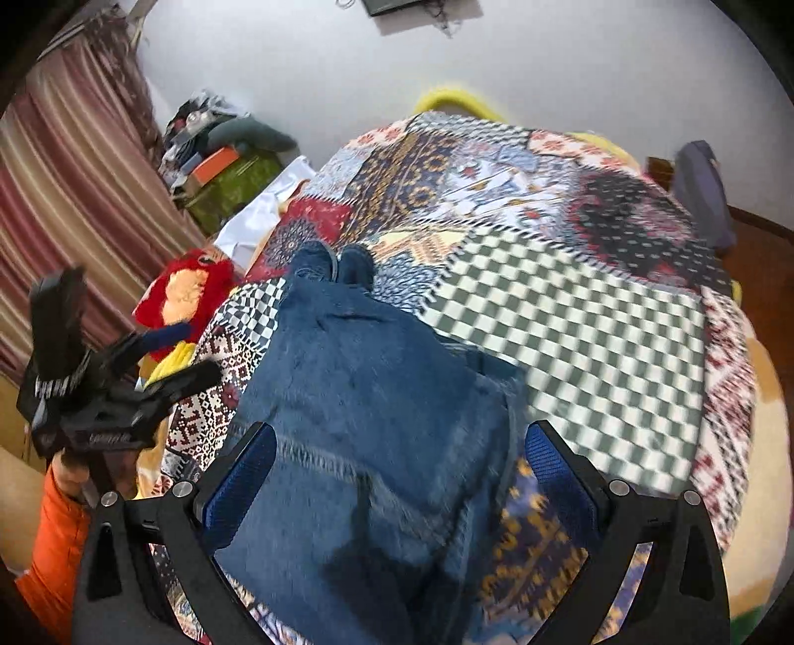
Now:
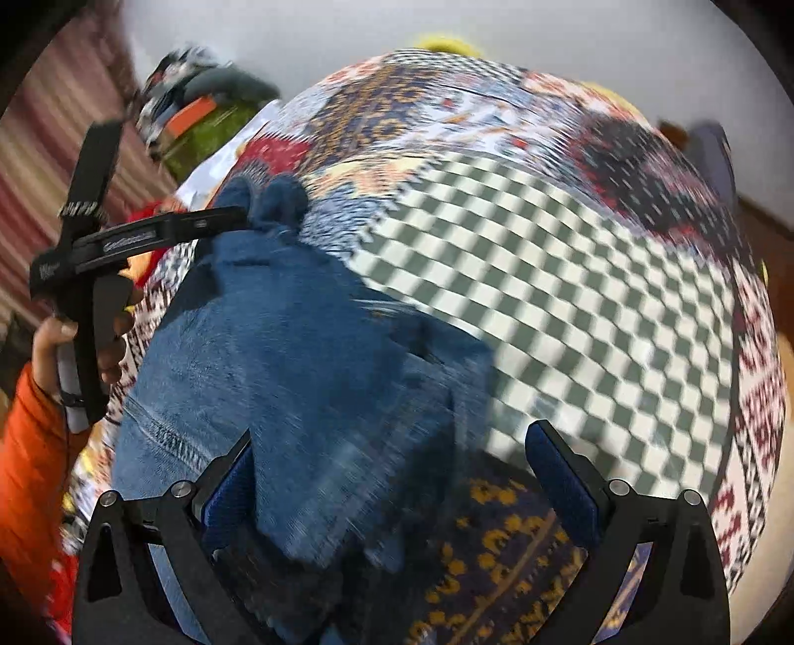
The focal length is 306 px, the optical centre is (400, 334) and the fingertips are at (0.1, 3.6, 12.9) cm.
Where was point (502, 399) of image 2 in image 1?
[533, 405]
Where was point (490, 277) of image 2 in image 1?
[519, 323]
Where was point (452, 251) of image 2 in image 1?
[493, 307]
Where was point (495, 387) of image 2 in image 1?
[529, 397]
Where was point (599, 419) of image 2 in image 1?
[599, 412]
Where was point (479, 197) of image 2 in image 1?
[507, 264]
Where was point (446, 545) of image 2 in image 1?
[505, 508]
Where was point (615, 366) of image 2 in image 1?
[608, 376]
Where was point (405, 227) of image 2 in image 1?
[458, 290]
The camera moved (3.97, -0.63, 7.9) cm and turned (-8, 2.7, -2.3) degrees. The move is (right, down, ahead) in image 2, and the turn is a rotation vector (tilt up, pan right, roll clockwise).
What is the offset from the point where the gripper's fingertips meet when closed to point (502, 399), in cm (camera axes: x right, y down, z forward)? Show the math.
In image 1: (533, 405)
Lens distortion: too large to triangulate
Estimated depth ≈ 15.2 cm
Right of the camera ≈ 5.4 cm
Down from the camera ≈ 3.4 cm
Offset = (right, down, depth) - fingertips = (5.4, 3.4, 15.2) - (0.1, 3.6, 12.9) = (5.3, -0.2, 2.3) cm
Would closing now pinch that exact spot? no
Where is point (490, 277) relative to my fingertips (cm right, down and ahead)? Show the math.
In image 1: (519, 323)
Lens distortion: too large to triangulate
Estimated depth ≈ 17.5 cm
Right of the camera ≈ 5.3 cm
Down from the camera ≈ -3.4 cm
Offset = (right, down, depth) - fingertips = (5.3, -3.4, 17.5) - (0.1, 3.6, 12.9) = (5.2, -7.0, 4.6) cm
Would closing now pinch that exact spot? no
